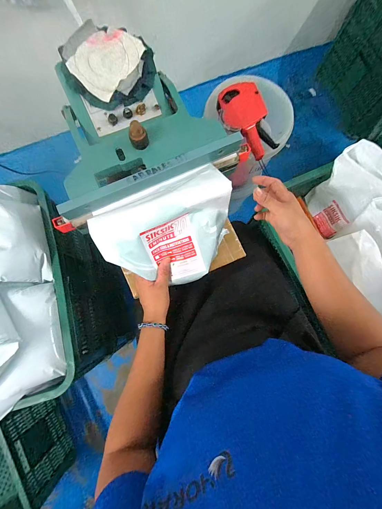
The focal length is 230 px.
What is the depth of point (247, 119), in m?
0.63
